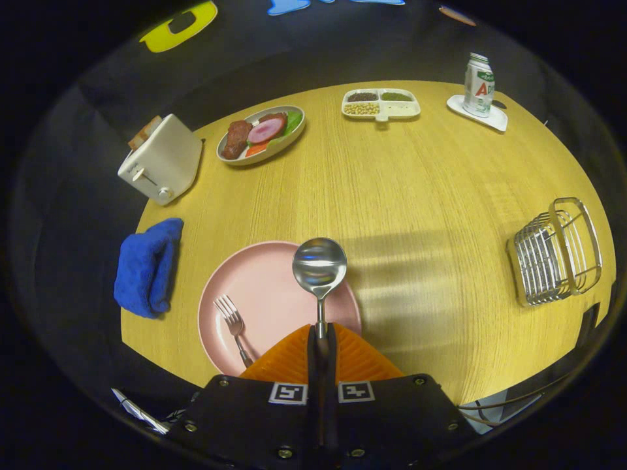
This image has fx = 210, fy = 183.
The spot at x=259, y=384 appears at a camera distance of 2.5 inches.
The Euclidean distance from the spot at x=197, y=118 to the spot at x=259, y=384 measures 34.5 inches.
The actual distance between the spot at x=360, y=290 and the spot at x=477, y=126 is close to 16.8 inches.
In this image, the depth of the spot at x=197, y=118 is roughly 23.3 inches.
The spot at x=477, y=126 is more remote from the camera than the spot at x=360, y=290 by 2.6 inches.
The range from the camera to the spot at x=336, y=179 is 11.7 inches.
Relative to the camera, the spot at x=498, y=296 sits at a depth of 6.0 inches.
